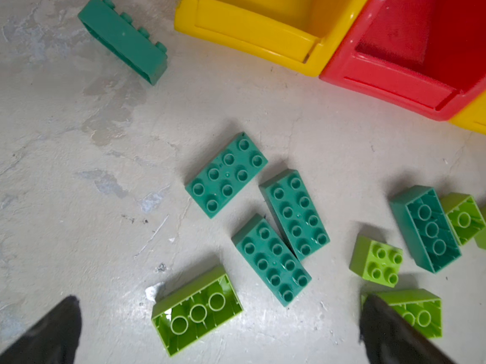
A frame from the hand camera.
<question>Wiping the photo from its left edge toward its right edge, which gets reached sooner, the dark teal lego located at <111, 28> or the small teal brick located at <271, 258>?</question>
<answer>the dark teal lego</answer>
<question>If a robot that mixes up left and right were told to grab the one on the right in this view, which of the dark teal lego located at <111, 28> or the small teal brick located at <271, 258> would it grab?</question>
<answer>the dark teal lego</answer>
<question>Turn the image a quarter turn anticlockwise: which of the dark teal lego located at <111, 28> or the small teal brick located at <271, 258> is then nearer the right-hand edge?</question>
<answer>the small teal brick</answer>
